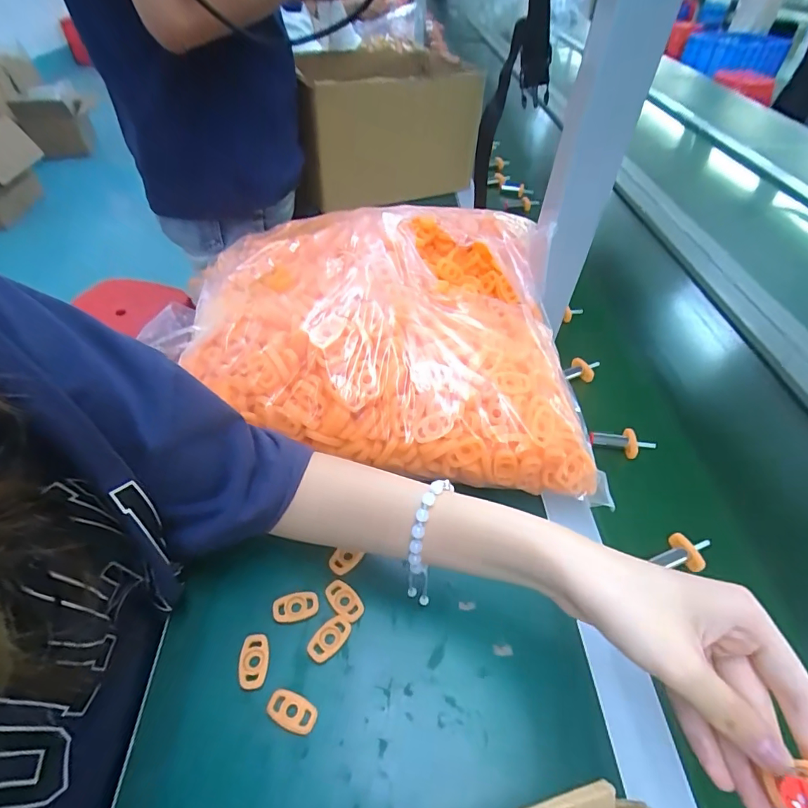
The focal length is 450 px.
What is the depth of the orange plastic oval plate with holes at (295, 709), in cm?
29.0
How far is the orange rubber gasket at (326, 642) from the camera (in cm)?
31.9
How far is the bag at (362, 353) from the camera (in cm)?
41.7
